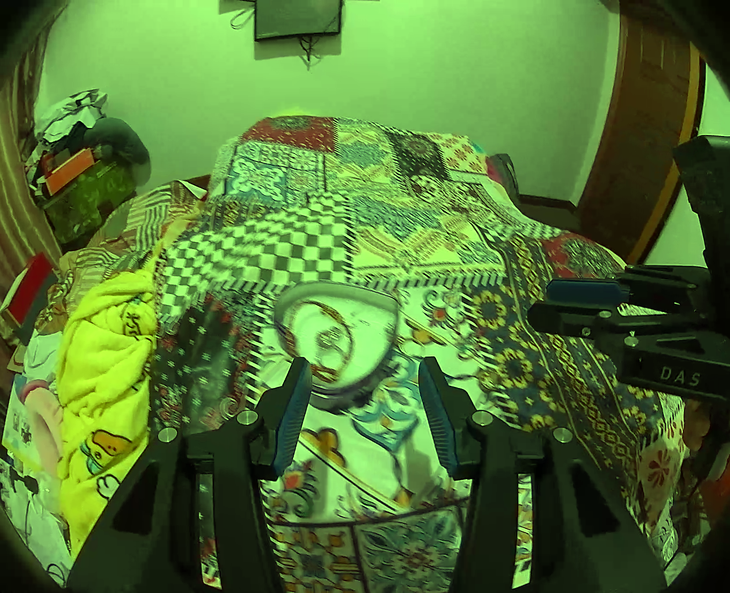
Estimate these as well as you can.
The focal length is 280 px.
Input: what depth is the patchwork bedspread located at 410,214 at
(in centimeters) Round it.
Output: 33 cm
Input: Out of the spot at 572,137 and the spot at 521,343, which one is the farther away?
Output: The spot at 572,137
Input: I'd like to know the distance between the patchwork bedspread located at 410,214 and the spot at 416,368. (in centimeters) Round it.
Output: 19 cm
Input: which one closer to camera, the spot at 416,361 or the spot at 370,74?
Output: The spot at 416,361
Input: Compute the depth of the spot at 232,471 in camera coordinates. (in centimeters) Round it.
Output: 5 cm
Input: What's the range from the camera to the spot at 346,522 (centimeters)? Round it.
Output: 13 cm
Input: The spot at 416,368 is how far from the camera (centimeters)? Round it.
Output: 22 cm
